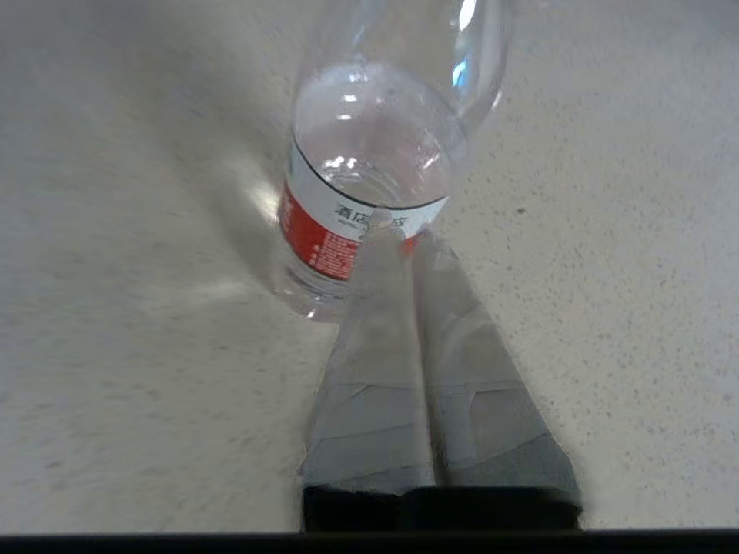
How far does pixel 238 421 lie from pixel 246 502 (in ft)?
0.113

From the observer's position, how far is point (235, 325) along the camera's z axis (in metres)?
0.239

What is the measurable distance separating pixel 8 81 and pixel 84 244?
0.105 metres

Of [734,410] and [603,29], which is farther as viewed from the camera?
[603,29]

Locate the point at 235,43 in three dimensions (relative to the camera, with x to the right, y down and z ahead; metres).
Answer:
(-0.083, -0.143, 0.303)

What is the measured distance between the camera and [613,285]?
0.298m

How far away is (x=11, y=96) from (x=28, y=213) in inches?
2.80

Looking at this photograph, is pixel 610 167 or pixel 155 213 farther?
pixel 610 167

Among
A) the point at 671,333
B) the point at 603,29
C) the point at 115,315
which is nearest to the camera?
the point at 115,315

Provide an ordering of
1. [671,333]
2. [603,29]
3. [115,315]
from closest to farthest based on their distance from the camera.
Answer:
[115,315]
[671,333]
[603,29]

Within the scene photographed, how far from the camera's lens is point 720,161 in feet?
1.245

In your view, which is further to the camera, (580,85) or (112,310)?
(580,85)

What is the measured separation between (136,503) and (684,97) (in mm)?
466

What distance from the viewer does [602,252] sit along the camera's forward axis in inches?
12.05

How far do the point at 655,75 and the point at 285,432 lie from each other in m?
0.392

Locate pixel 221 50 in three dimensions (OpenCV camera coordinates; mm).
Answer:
(-90, -137, 299)

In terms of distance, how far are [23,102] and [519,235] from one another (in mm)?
282

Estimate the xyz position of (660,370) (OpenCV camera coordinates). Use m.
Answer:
(0.167, 0.054, 0.284)

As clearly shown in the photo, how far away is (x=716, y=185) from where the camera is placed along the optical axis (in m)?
0.367

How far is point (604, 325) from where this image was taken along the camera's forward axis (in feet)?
0.936

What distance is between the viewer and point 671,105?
0.389m

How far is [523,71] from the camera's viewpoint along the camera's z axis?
0.351 m

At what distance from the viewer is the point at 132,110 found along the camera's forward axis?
0.270 meters
